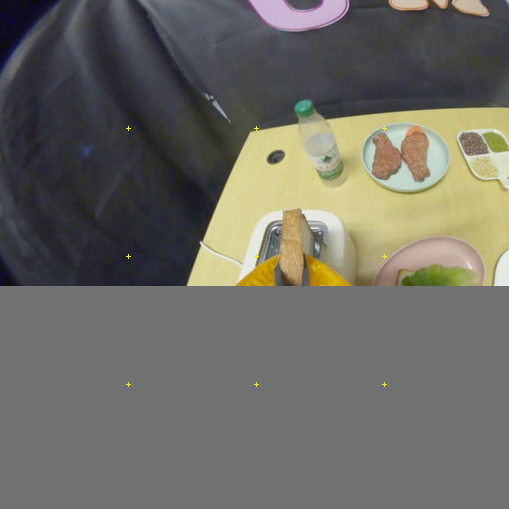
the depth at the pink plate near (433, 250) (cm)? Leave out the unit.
21.6

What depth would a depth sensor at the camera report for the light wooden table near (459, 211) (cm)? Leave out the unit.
24.5

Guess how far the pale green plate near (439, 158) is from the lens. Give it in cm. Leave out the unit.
34.3

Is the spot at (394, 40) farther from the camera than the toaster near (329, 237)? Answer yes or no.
Yes.

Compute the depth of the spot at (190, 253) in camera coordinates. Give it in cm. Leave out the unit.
72.3

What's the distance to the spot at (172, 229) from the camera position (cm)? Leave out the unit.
69.3

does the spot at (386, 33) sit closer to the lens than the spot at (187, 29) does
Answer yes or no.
Yes.

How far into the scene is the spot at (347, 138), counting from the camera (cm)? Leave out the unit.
56.0

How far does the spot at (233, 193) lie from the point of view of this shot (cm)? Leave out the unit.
59.4

